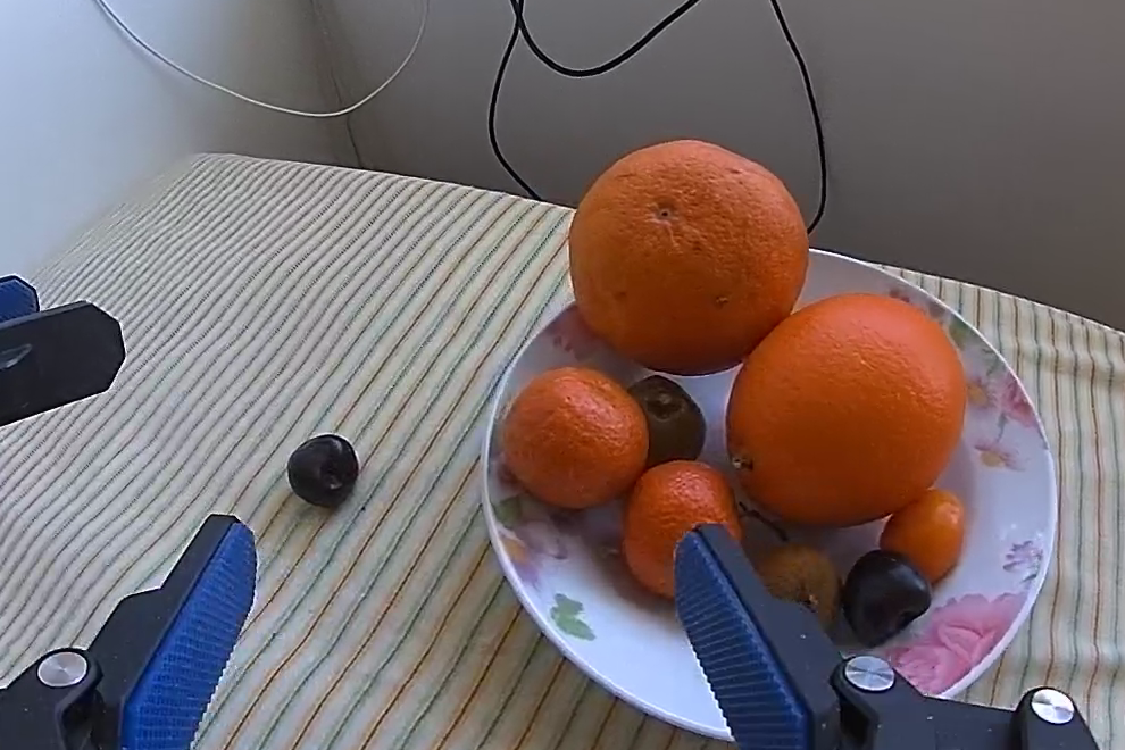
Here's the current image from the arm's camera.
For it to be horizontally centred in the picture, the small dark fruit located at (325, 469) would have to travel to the right.
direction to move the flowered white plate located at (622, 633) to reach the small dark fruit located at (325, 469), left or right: left
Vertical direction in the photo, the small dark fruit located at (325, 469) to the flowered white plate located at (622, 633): down.
